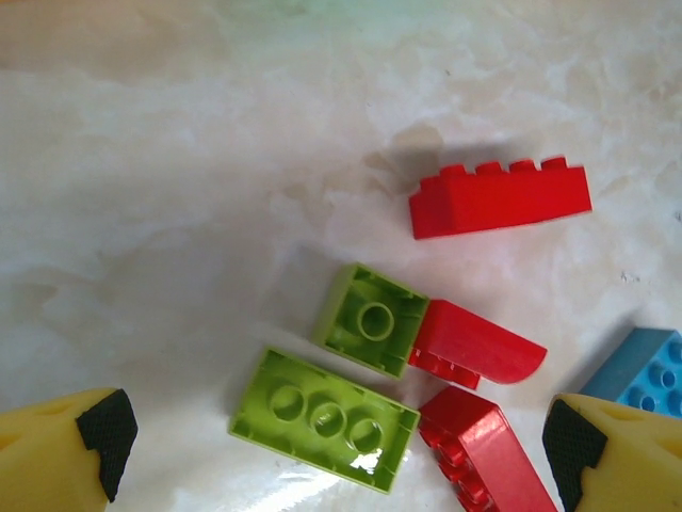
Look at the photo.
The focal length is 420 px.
If the long red studded brick located at (502, 196) were shoved to the left across the picture, would it head toward the edge or the middle?
the middle

If I tell someone standing where the camera is to look right of the long red studded brick located at (502, 196) to find the green oblong brick located at (325, 419), is that correct advice?
no

